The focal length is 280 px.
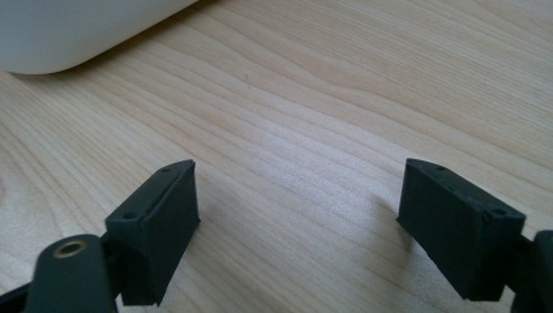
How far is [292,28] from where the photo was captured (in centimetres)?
15.9

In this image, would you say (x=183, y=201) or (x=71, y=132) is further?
(x=71, y=132)

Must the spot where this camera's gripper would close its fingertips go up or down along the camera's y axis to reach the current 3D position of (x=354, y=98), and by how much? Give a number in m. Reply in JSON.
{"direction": "up", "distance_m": 0.034}

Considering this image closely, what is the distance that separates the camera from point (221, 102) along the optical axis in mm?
132

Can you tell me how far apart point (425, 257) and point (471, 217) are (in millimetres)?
45

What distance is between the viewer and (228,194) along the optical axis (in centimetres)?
11.0

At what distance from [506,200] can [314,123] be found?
0.082 meters

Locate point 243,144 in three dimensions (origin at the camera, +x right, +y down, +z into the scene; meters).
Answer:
(-0.014, -0.005, 0.121)

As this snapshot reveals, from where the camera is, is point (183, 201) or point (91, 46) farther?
point (91, 46)

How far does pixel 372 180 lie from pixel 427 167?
0.034 metres

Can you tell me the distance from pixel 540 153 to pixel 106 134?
188mm

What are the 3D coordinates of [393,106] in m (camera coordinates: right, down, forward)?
(0.055, -0.023, 0.133)

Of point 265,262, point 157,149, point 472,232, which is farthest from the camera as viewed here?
point 157,149

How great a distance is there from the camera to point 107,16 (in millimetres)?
123

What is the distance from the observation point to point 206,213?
106 mm

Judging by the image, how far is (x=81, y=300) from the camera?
0.147 ft

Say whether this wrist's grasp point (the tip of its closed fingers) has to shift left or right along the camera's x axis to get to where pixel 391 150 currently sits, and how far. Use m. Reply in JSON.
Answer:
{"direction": "right", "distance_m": 0.041}

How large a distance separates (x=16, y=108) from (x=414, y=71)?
0.625 ft

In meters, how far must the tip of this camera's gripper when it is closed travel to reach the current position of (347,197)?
0.021

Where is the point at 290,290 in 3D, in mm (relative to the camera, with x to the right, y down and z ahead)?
(5, 44, 93)

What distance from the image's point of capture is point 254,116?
0.421ft

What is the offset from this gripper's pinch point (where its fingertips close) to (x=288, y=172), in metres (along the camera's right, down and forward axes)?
(-0.004, 0.000, 0.003)

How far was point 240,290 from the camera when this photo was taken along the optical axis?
9.3 cm

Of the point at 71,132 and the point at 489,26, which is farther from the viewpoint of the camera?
the point at 489,26

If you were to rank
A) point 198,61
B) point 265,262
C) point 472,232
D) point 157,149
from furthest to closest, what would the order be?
point 198,61
point 157,149
point 265,262
point 472,232

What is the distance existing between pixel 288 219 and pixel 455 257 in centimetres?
5.4

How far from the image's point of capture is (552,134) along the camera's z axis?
0.127 meters
